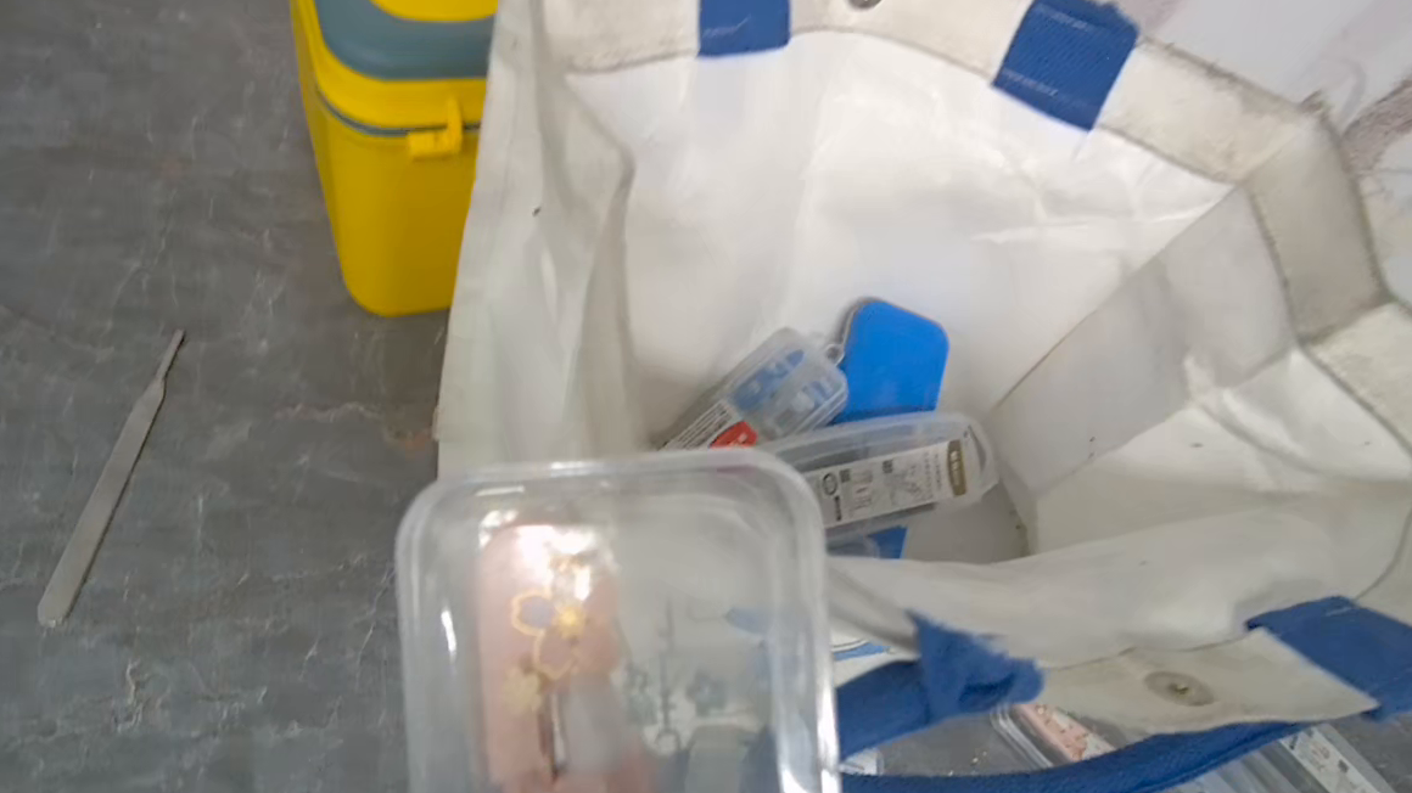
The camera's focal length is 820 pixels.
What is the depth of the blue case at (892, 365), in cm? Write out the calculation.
Real size: about 4.6 cm
Opposite edges: (889, 414), (896, 308)
Size in pixels = sqrt((896 - 889)^2 + (414 - 308)^2) = 106 px
Distance from the camera = focal length * real size / size in pixels = 820 * 4.6 / 106 = 35.6 cm
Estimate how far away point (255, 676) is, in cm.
31.4
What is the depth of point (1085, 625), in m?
0.204
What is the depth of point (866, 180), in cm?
33.9
